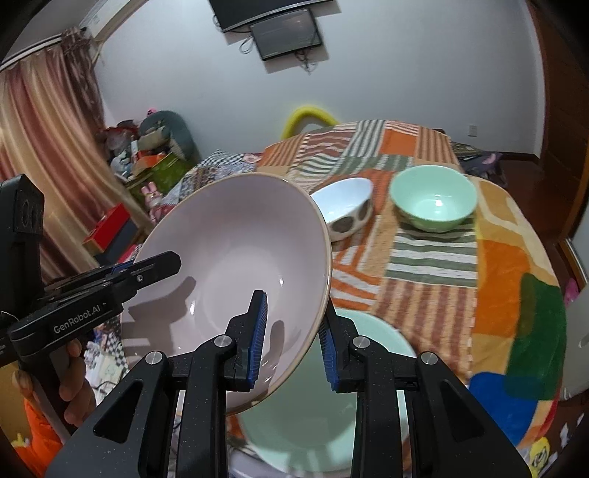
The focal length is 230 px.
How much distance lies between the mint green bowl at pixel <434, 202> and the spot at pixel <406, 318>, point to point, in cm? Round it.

approx 22 centimeters

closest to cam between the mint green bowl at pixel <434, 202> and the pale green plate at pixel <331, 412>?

The pale green plate is closer to the camera.

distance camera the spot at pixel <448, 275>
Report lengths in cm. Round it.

It's about 24 centimeters away.

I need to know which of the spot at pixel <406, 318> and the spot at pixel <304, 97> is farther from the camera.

That would be the spot at pixel <304, 97>.

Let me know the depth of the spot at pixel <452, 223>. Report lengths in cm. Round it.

25 centimeters from the camera.

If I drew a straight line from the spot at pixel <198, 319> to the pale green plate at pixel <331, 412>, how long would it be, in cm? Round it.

My estimate is 16 centimeters.

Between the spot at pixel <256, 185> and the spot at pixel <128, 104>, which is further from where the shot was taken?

Farther: the spot at pixel <128, 104>

